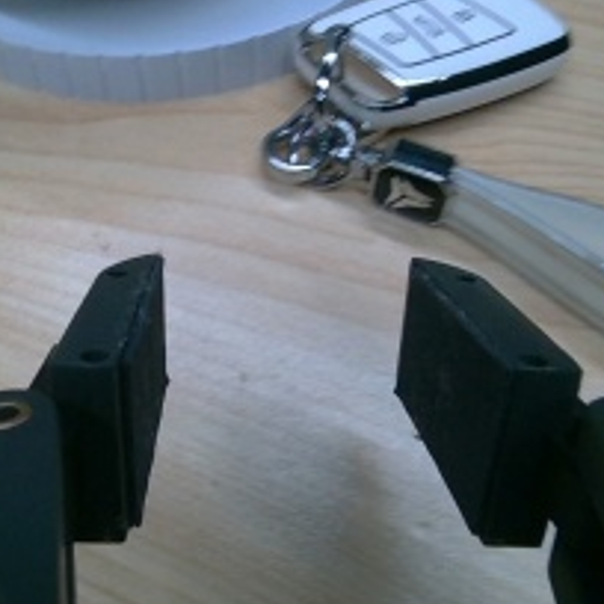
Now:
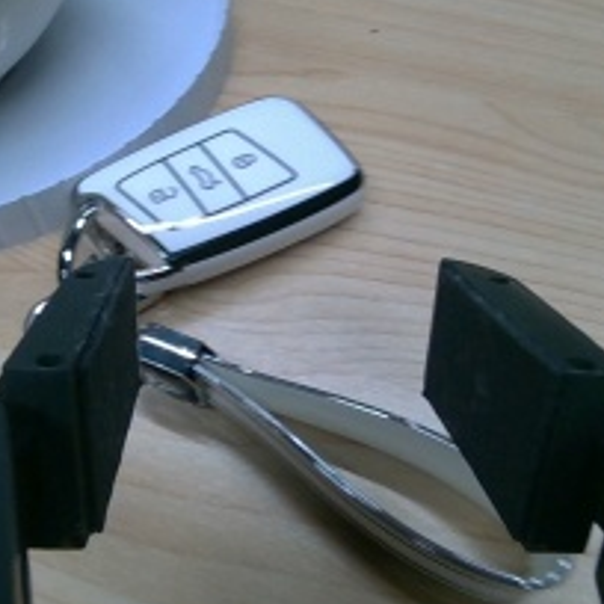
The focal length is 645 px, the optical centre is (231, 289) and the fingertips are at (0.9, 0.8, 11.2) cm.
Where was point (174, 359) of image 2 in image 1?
[427, 169]
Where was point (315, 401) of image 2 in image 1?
[570, 208]
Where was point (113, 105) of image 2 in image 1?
out of view
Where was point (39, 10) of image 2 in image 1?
out of view
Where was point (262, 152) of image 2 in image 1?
[479, 10]
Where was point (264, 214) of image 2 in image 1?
[490, 60]
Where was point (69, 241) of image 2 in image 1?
[322, 70]
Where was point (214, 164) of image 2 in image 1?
[437, 16]
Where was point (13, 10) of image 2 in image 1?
out of view
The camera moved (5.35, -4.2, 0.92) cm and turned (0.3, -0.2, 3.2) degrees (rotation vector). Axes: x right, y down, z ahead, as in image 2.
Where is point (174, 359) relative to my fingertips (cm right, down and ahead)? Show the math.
In image 1: (427, 169)
Lens distortion: small
Without the rotation = (427, 169) rotated by (-0.3, 0.2, -3.2) degrees = (422, 162)
Parallax in x = 422 - 174 = 248 px
Pixels from centre = 422 - 231 = 191 px
Depth = (focal length * move right - pixels from centre * move ahead) / parallax = (645 * 5.35 - 191 * 0.92) / 248 = (3450.75 - 175.72) / 248 = 3275.03 / 248 = 13.2 cm
Right of the camera = (x - centre x) * depth / focal length = (174 - 231) * 13.2 / 645 = -1.2 cm
Down from the camera = (y - centre y) * depth / focal length = (359 - 289) * 13.2 / 645 = 1.4 cm
From the fingertips = (right, down, depth) - fingertips = (-1.2, 1.4, 13.2) - (0.9, 0.8, 11.2) = (-2.1, 0.6, 2.0) cm
Is that point where the fingertips would close? no
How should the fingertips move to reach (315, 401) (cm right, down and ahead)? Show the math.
In image 1: (570, 208)
Lens distortion: small
Without the rotation = (570, 208) rotated by (-0.3, 0.2, -3.2) degrees = (568, 192)
Parallax in x = 568 - 315 = 253 px
Pixels from centre = 568 - 231 = 337 px
Depth = (focal length * move right - pixels from centre * move ahead) / parallax = (645 * 5.35 - 337 * 0.92) / 253 = (3450.75 - 310.04) / 253 = 3140.71 / 253 = 12.4 cm
Right of the camera = (x - centre x) * depth / focal length = (315 - 231) * 12.4 / 645 = 1.6 cm
Down from the camera = (y - centre y) * depth / focal length = (401 - 289) * 12.4 / 645 = 2.2 cm
From the fingertips = (right, down, depth) - fingertips = (1.6, 2.2, 12.4) - (0.9, 0.8, 11.2) = (0.7, 1.4, 1.2) cm
Is that point where the fingertips would close? maybe
